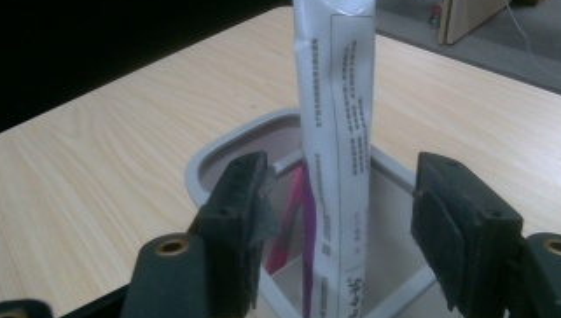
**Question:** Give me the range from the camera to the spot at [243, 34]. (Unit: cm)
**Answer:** 52.9cm, roughly.

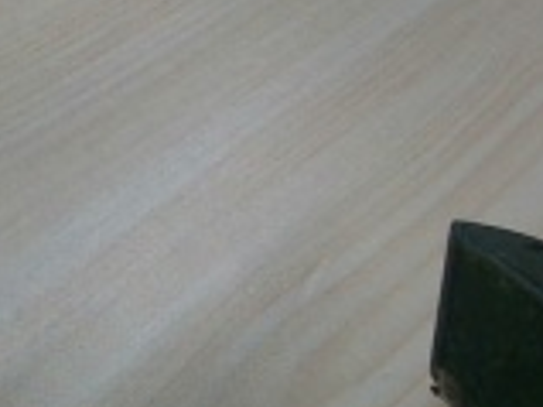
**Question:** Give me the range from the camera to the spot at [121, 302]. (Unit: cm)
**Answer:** 13.4cm, roughly.

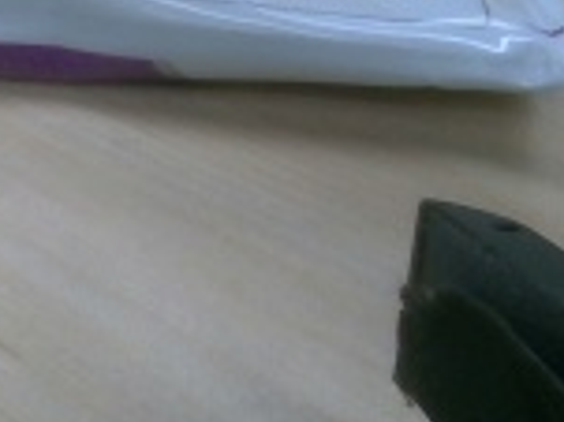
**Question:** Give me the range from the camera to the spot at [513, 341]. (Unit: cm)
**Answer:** 8.4cm, roughly.

